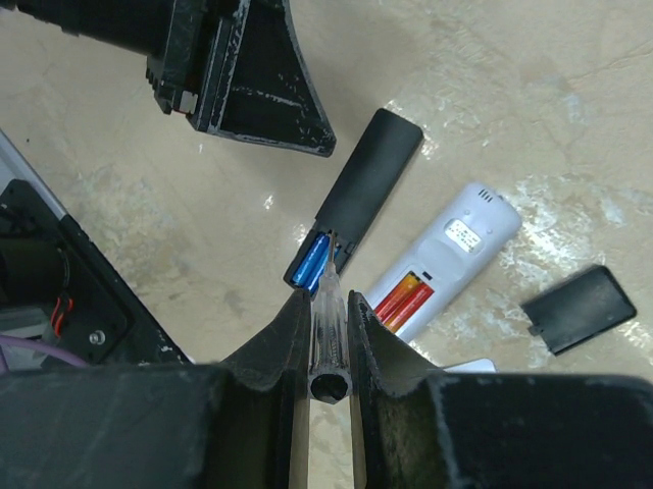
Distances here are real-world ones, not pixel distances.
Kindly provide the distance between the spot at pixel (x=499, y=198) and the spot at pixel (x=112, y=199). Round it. around 33 cm
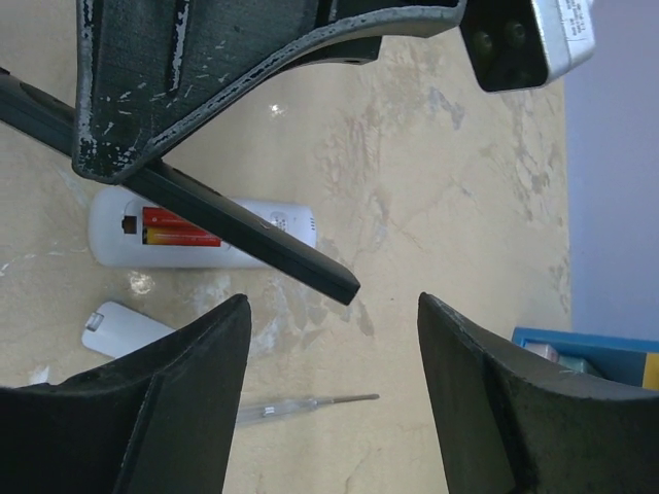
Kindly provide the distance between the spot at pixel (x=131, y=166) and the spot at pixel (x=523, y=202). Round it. around 48 cm
